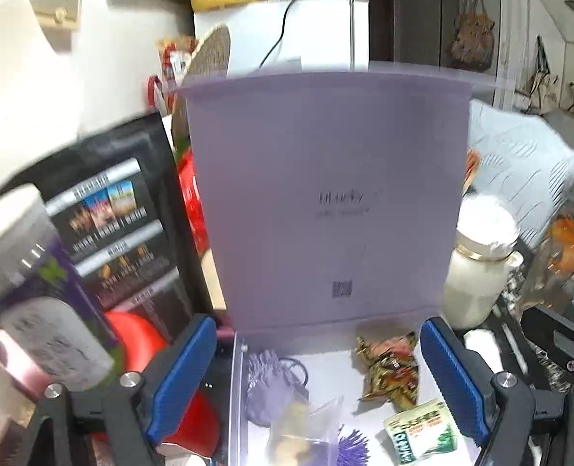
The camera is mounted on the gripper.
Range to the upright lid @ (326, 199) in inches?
approximately 8.9 in

